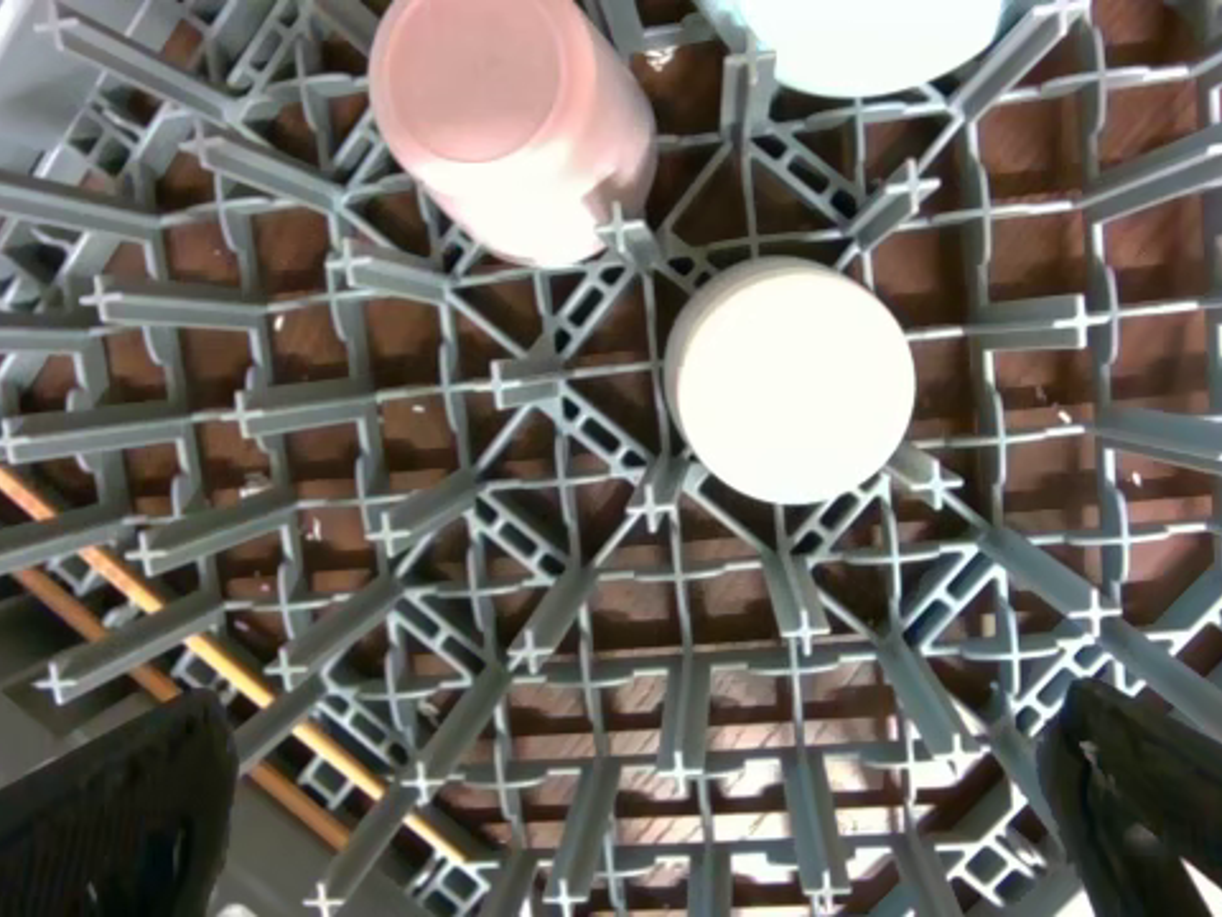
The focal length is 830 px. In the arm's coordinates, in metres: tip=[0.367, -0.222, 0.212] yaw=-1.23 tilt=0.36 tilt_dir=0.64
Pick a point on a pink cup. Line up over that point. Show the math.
Pink cup: at (512, 110)
Going straight down, the gripper lands at: (693, 503)
Offset right in the picture: about -0.038 m
Offset up in the picture: about 0.107 m
Picture right, in the arm's axes = (cos(yaw), sin(yaw)) = (cos(-1.23), sin(-1.23)) = (0.334, -0.942)
Picture up, in the arm's axes = (-sin(yaw), cos(yaw)) = (0.942, 0.334)
Move = offset right * picture right + offset up * picture up = -0.038 * (0.334, -0.942) + 0.107 * (0.942, 0.334) = (0.088, 0.072) m
Goal = tip + move = (0.367, -0.222) + (0.088, 0.072) = (0.455, -0.150) m
Distance to move = sqrt(0.088^2 + 0.072^2) = 0.114 m
Lined up before the move (within 0.02 m)? 0.114 >= 0.02, so no
